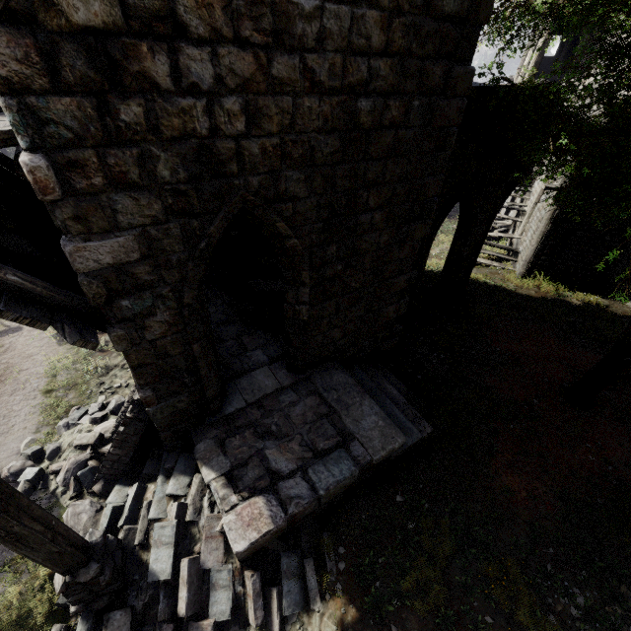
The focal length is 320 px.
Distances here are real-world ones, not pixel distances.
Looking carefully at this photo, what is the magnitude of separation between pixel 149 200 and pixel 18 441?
6.89 m

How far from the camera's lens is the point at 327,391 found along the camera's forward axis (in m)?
6.75

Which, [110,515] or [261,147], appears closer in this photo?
[261,147]

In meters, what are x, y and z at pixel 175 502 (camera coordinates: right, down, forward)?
(-2.31, 3.09, 5.22)

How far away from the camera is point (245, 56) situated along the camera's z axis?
10.7ft

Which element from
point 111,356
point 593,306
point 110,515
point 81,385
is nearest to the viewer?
point 110,515

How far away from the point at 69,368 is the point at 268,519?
7364 mm

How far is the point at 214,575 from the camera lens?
15.6 feet

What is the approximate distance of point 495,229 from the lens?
1783cm

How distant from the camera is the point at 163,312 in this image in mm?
4359

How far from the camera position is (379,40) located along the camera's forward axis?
12.9ft

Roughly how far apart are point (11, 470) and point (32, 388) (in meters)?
2.57

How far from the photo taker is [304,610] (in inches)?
187

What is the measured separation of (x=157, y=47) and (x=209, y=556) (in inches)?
254

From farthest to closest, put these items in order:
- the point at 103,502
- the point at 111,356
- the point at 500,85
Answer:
the point at 111,356
the point at 500,85
the point at 103,502

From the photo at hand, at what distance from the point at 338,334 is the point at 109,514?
5189 millimetres

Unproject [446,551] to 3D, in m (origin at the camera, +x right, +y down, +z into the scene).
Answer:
(2.21, 3.99, 5.33)

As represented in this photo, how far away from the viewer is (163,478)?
5.70 metres

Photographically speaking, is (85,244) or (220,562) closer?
(85,244)

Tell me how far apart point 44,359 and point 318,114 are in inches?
390

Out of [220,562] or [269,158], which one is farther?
[220,562]

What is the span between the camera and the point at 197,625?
14.5 feet

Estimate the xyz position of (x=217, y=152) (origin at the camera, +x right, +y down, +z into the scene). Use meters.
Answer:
(-1.13, -1.88, 3.63)
